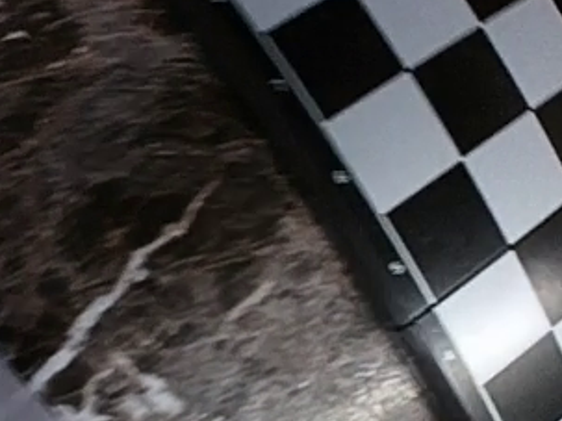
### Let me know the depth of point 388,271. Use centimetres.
Around 18.7 centimetres

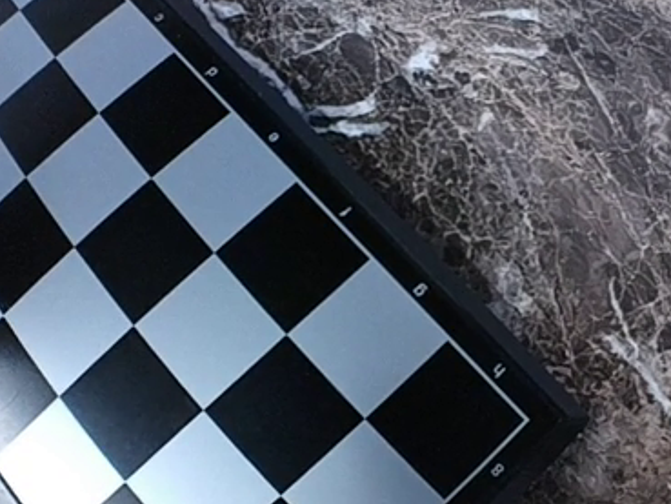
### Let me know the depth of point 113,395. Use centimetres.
Around 16.8 centimetres

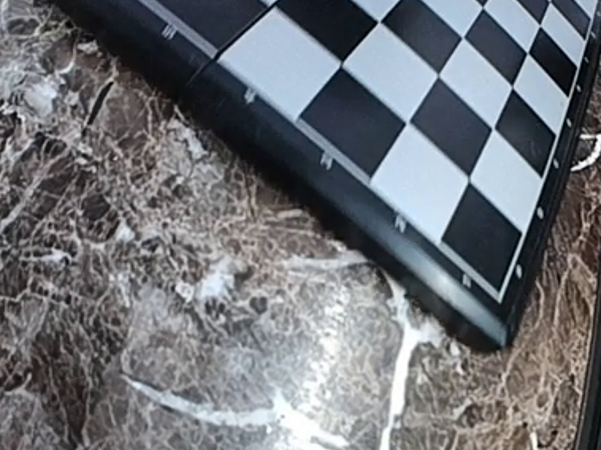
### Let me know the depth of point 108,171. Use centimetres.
Around 15.7 centimetres

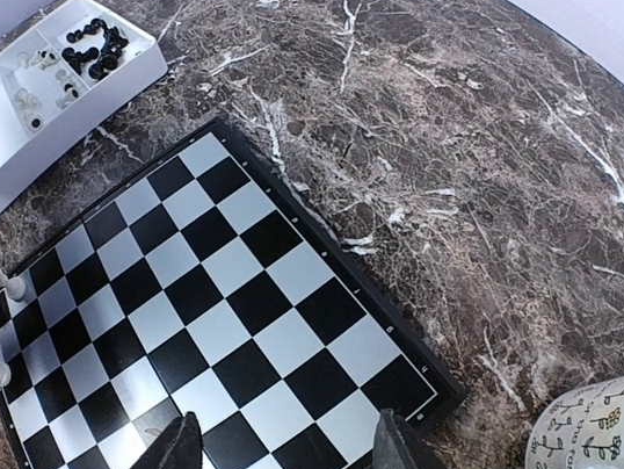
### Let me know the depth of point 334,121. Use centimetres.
Around 32.5 centimetres

